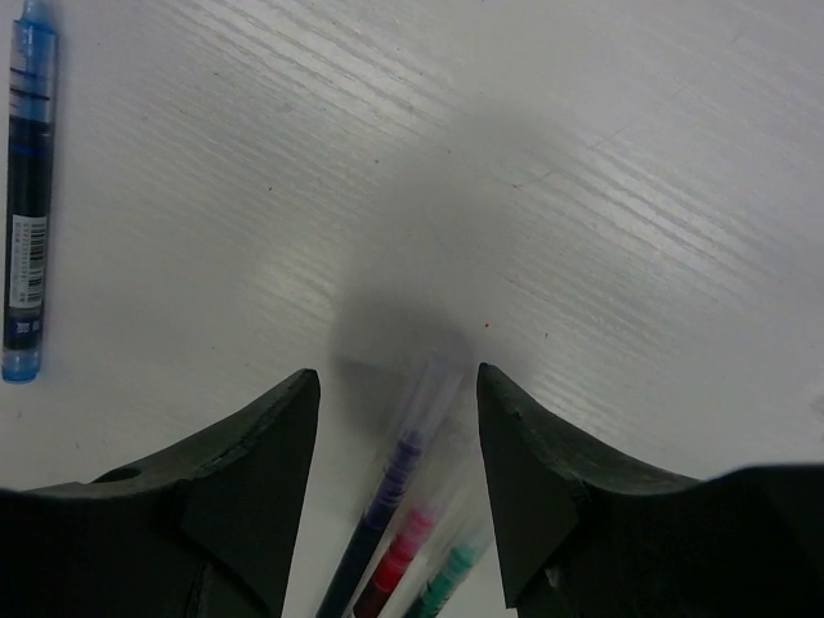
(1) Tell me whether the blue pen @ (35, 37) sits left of the fingers.
A: Yes B: No
Solution: A: Yes
(2) Would moving the gripper 10 cm in its pointing direction leave it still before the blue pen @ (35, 37)?
A: No B: Yes
Solution: A: No
